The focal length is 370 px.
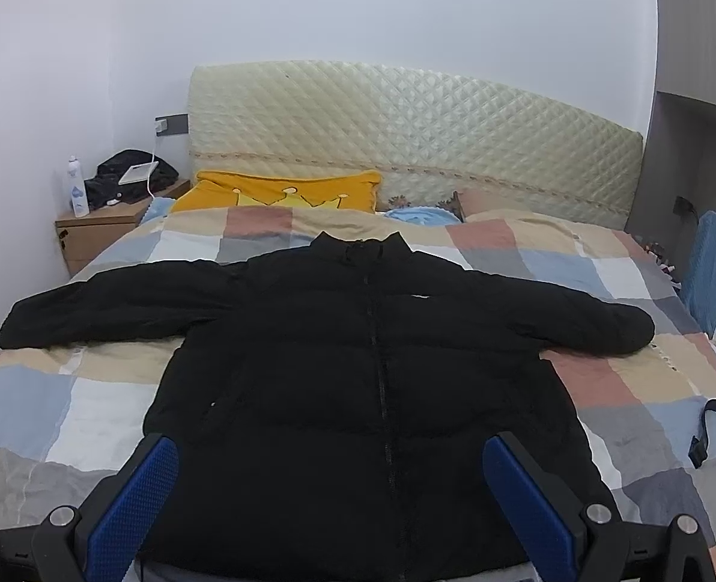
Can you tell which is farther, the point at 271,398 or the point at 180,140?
the point at 180,140

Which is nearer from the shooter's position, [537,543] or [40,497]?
[537,543]

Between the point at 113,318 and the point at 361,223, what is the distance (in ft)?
2.191

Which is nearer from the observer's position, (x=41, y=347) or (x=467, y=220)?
(x=41, y=347)

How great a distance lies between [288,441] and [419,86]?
46.83 inches

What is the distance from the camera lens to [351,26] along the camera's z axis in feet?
3.601

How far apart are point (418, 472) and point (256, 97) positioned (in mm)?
1259

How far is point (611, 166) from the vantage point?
1.162m

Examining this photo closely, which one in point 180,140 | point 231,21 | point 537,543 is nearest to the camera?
point 537,543

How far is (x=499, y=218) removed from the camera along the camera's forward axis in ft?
3.498

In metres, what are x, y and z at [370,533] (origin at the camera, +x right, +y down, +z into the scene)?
(0.016, 0.229, 0.297)

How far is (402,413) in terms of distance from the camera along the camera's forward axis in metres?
0.438

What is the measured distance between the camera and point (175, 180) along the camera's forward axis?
137.3 centimetres

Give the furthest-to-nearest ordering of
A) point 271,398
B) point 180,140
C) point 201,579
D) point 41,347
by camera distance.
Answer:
point 180,140, point 41,347, point 271,398, point 201,579

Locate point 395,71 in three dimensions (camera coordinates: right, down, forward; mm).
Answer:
(140, -758, 1109)

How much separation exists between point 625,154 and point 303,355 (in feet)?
4.852

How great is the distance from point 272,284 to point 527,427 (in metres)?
0.506

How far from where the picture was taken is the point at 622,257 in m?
0.993

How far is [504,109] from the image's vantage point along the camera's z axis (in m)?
1.131

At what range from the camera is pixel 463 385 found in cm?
48.9

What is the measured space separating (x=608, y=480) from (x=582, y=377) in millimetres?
235

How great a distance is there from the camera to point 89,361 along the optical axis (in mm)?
488

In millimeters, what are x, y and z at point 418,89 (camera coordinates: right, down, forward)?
(219, -699, 1133)
